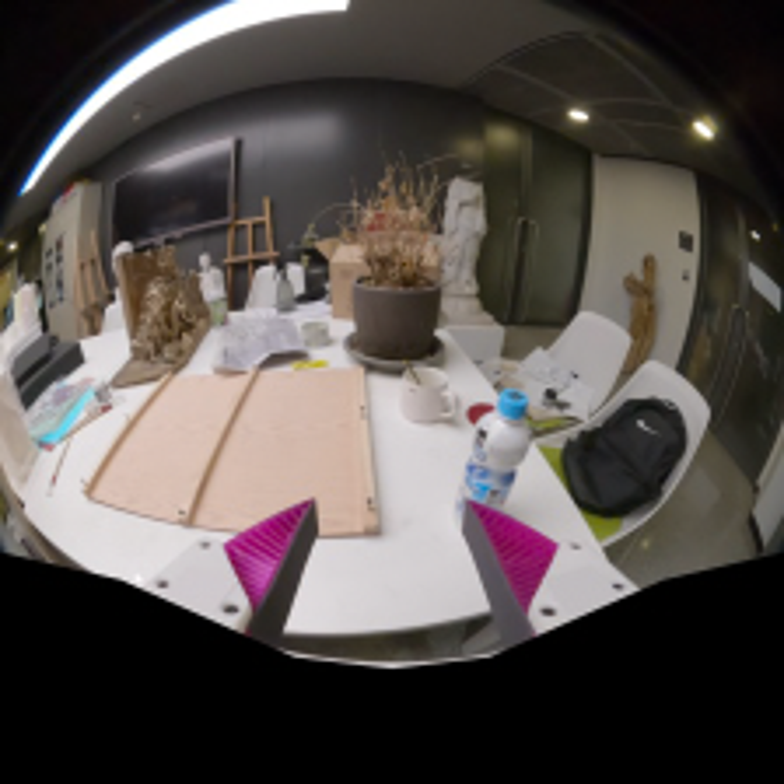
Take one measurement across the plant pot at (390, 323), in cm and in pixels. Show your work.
Real size ≈ 19.5 cm
Opposite edges: (354, 315), (434, 327)
Apparent size = √((434 - 354)² + (327 - 315)²) = 81 px
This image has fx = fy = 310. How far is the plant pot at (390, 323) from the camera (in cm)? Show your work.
Distance from the camera = focal length × real size / apparent size = 310 × 19.5 / 81 = 74.6 cm
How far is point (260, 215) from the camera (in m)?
2.164
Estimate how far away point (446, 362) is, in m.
0.816
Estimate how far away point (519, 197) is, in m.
2.685
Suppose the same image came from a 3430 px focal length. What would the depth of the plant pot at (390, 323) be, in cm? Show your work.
Distance from the camera = focal length × real size / apparent size = 3430 × 19.5 / 81 = 825.7 cm
